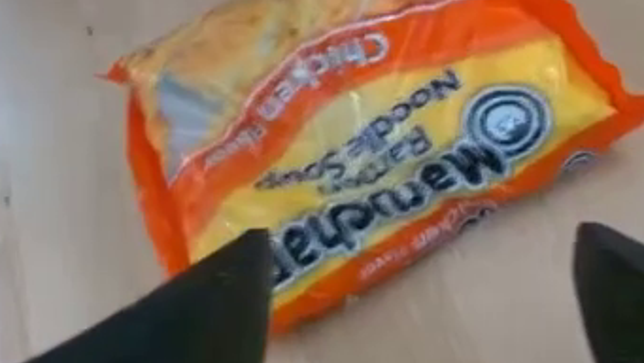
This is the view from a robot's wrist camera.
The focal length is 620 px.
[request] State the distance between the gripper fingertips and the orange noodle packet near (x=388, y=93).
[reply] approx 0.07 m
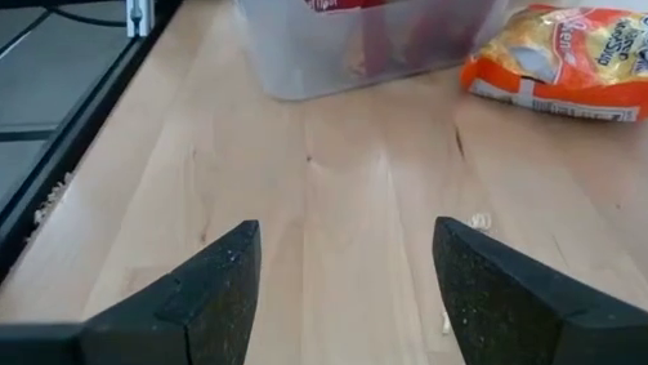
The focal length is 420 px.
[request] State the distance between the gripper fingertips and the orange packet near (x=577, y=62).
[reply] approx 0.22 m
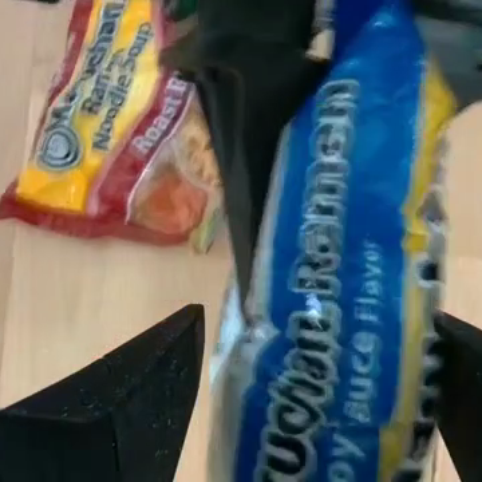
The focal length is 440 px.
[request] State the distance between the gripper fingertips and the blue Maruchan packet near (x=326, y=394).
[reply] approx 0.03 m
